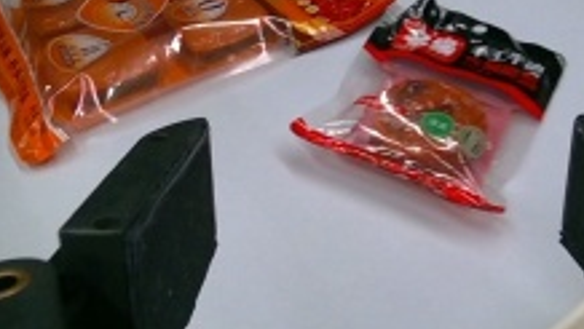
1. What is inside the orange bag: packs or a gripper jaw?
Packs
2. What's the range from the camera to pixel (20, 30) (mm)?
381 mm
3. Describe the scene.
A large orange packet holding individually wrapped items lies at the top left of a white surface. To its right is a clear packet with black and red ends and a round brown item inside. Black gripper jaws show at the left and right.
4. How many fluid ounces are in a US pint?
16 US fluid ounces
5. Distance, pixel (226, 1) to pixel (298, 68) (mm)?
74 mm
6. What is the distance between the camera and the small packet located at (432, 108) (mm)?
303 mm
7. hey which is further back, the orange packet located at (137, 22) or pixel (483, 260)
The orange packet located at (137, 22)
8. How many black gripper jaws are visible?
Two
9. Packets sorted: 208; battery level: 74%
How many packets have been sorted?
208 packets have been sorted.
